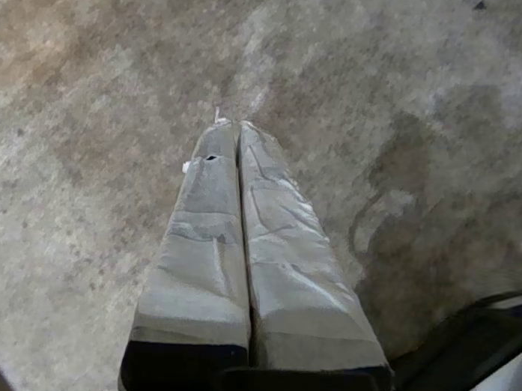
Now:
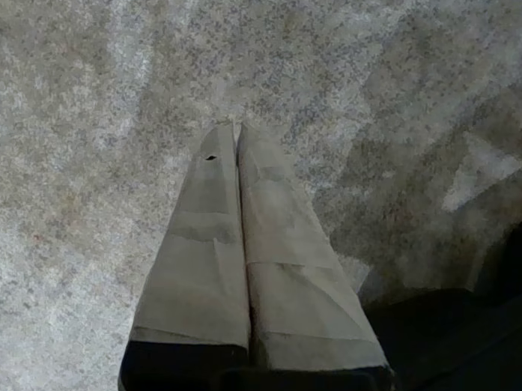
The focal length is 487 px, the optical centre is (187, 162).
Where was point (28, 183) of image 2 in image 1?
[134, 171]
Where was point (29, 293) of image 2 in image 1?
[99, 274]
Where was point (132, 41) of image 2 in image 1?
[255, 77]
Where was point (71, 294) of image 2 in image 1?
[137, 284]
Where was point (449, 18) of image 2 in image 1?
[494, 115]
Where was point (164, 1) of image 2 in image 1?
[286, 54]
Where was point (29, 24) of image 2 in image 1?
[179, 46]
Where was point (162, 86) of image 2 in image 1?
[269, 116]
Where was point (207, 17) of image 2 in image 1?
[315, 73]
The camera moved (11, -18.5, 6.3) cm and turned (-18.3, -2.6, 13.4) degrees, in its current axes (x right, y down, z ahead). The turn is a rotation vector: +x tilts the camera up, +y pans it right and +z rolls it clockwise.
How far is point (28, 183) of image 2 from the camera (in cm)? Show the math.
Match in image 1: (134, 171)
Lens distortion: small
Without the rotation = (134, 171) rotated by (18.3, 2.6, -13.4) degrees = (139, 23)
Disparity in y = 23 - 183 = -160 px
Pixels from centre = 23 - 162 = -139 px
Depth = (focal length × move down - pixels from centre × move ahead) / disparity = (487 × (-18.5) - (-139) × 6.3) / (-160) = (-9009.5 - (-875.7)) / (-160) = -8133.8 / (-160) = 50.8 cm
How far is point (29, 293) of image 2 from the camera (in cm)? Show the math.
Match in image 1: (99, 274)
Lens distortion: small
Without the rotation = (99, 274) rotated by (18.3, 2.6, -13.4) degrees = (133, 132)
Disparity in y = 132 - 293 = -161 px
Pixels from centre = 132 - 162 = -30 px
Depth = (focal length × move down - pixels from centre × move ahead) / disparity = (487 × (-18.5) - (-30) × 6.3) / (-161) = (-9009.5 - (-189)) / (-161) = -8820.5 / (-161) = 54.8 cm
